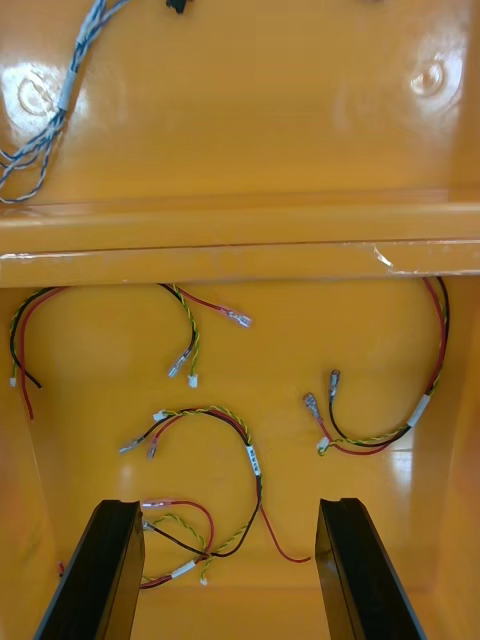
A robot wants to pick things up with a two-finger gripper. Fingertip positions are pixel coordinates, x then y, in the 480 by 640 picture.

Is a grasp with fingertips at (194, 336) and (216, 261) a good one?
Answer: Yes

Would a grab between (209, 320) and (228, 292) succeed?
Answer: Yes

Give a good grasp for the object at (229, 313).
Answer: [[206, 324], [226, 287]]

